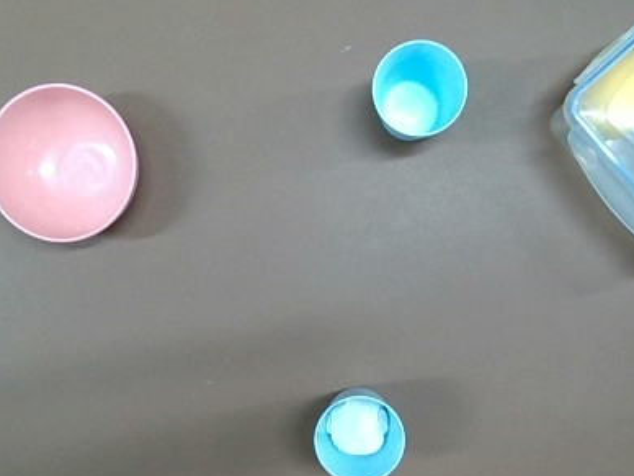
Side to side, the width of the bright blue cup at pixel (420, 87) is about 8 centimeters.
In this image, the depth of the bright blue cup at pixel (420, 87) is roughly 57 centimeters.
